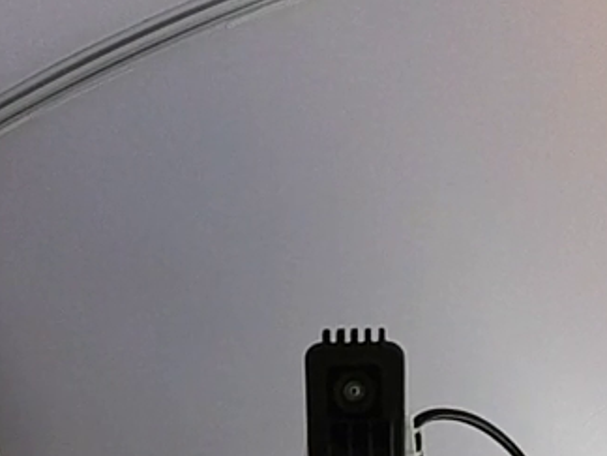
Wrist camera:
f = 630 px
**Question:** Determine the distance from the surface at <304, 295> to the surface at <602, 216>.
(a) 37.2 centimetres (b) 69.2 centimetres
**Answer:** (a)

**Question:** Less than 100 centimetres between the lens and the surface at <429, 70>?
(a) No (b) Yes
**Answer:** (b)

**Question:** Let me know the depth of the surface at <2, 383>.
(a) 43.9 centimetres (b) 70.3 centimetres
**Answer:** (b)

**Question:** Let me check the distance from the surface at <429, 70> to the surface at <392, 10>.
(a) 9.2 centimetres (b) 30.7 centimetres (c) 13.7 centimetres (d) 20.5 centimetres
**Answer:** (a)

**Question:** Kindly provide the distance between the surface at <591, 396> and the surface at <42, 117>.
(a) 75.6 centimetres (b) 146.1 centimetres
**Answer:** (a)

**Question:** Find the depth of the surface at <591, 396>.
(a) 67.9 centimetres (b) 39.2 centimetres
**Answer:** (a)

